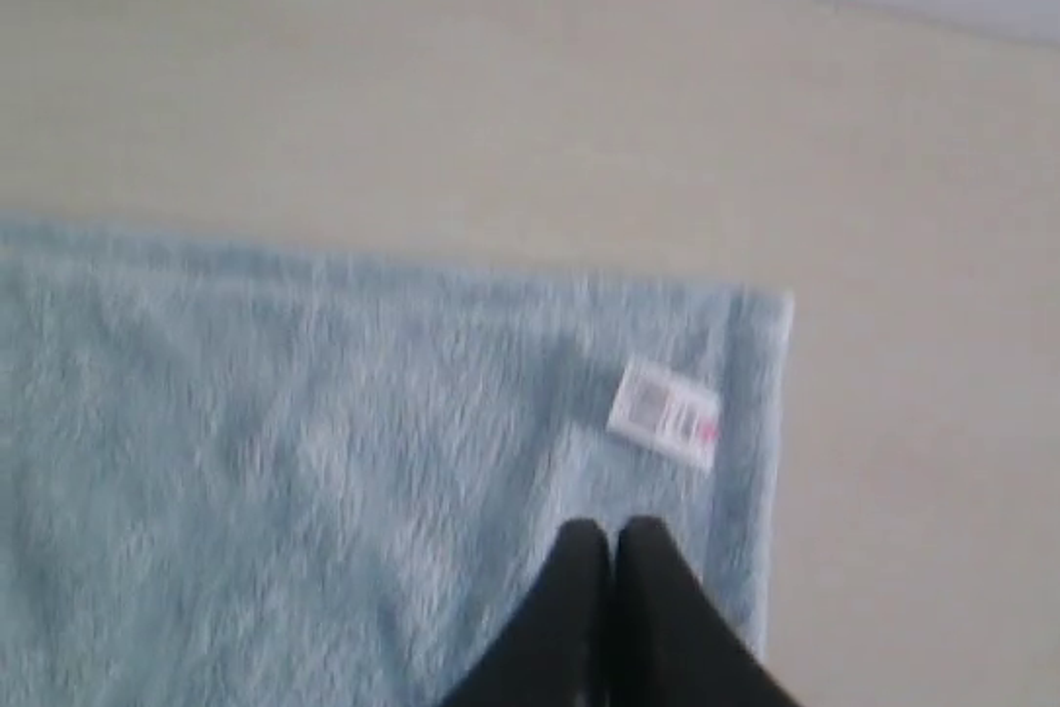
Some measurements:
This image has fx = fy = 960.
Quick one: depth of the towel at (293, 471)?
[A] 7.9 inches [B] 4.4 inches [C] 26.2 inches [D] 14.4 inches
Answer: [D]
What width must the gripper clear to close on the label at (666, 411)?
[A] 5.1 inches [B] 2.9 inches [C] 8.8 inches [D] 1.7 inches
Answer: [D]
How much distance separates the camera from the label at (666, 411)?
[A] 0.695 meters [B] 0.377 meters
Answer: [B]
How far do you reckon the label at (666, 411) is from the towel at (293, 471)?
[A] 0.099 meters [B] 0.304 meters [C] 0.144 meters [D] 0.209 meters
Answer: [C]
